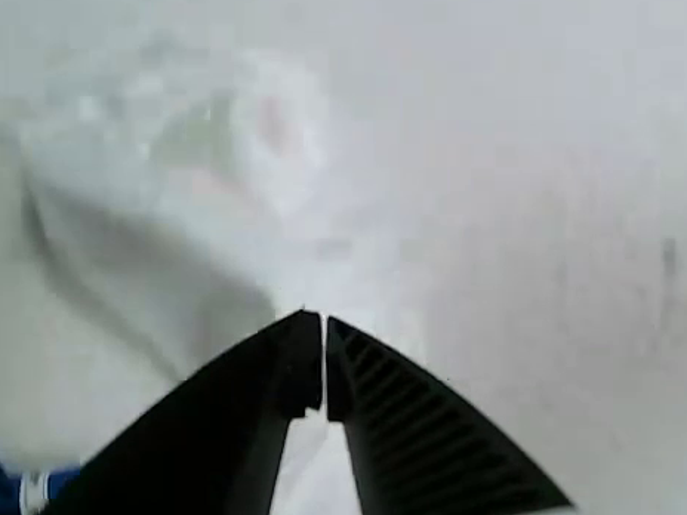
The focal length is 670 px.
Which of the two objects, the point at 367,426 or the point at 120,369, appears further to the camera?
the point at 120,369

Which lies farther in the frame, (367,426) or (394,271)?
(394,271)

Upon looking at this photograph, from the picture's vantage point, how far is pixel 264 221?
300 millimetres

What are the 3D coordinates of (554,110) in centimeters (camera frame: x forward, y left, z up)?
(29.2, -9.3, 6.5)

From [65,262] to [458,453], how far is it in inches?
10.14

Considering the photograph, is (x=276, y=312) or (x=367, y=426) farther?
(x=276, y=312)

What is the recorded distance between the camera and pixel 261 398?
10.8cm

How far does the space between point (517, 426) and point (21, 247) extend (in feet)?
0.771

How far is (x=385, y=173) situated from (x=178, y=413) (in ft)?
0.681

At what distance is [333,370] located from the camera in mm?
125

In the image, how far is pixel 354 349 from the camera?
12.6cm

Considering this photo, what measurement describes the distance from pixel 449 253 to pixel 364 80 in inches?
3.43

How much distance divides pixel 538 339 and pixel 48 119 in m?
0.244

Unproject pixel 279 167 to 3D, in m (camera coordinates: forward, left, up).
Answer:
(0.301, 0.029, 0.041)

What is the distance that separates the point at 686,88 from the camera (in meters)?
0.287

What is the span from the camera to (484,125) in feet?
0.965

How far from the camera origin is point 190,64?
1.014 feet

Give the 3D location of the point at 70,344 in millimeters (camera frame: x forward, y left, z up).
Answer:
(304, 123, -39)

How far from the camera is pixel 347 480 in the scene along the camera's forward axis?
0.948 feet

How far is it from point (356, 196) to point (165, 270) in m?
0.092

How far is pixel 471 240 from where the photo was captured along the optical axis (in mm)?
291
